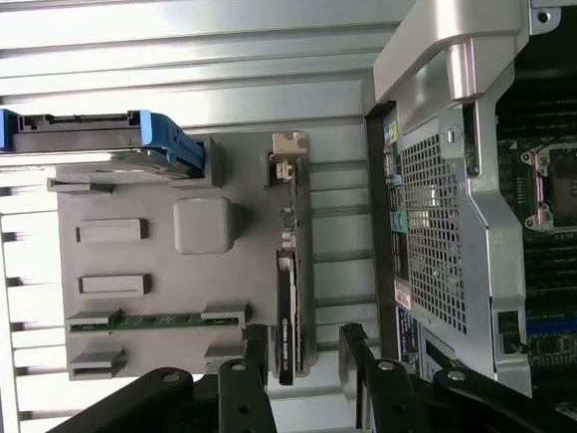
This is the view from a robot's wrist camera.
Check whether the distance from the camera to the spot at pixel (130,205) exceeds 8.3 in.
Yes

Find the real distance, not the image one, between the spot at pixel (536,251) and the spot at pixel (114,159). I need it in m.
0.332 m

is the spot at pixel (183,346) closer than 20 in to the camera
Yes

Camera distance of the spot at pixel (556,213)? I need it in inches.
13.0 in

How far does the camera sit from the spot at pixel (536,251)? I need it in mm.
330 mm

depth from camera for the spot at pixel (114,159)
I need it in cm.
19.6 cm

